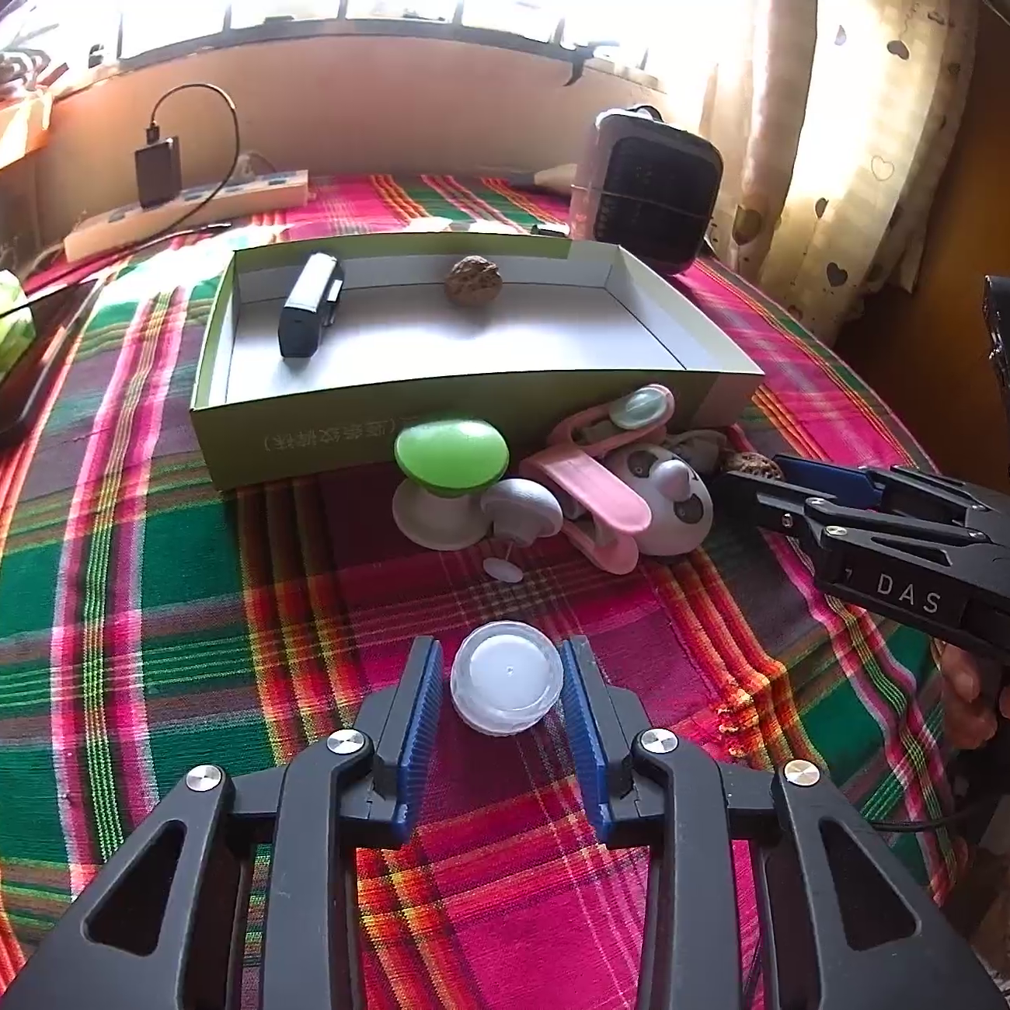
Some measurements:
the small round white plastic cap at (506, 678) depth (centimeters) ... 11.2
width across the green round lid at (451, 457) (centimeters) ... 3.2
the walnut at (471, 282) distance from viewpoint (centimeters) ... 22.5
